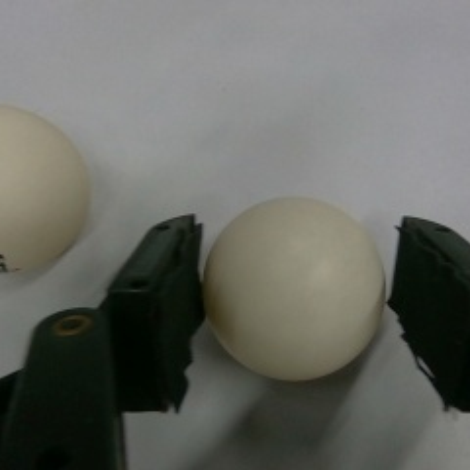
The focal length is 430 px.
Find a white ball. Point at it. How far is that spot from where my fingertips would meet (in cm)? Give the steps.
Where the fingertips would meet: at (294, 263), depth ≈ 11.4 cm
White ball: at (294, 286), depth ≈ 7.6 cm
Forward = object depth - fingertip depth = 7.6 - 11.4 = -3.8 cm
Right of the fingertips ≈ -0.3 cm
Down from the fingertips ≈ 0.2 cm
Total distance = sqrt(forward^2 + right^2 + down^2) = sqrt((-3.8)^2 + (-0.3)^2 + 0.2^2) = 3.8 cm
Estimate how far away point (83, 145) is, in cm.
13.2
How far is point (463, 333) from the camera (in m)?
0.068
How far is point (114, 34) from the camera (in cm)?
14.9
